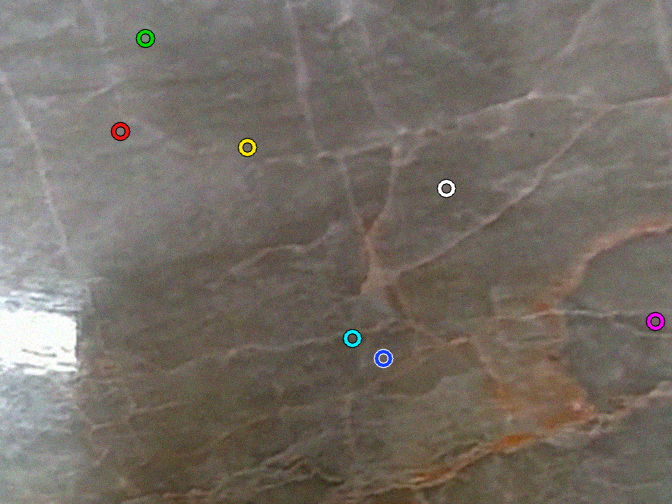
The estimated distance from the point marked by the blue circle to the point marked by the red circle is 3.8 cm.
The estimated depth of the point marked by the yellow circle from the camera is 7.9 cm.
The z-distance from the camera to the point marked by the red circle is 7.8 cm.
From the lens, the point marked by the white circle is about 7.9 cm away.
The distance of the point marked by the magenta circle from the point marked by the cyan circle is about 3.2 cm.
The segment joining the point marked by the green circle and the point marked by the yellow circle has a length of 1.5 cm.
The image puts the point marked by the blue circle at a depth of 8.5 cm.
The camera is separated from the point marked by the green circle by 7.5 cm.
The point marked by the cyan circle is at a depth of 8.5 cm.
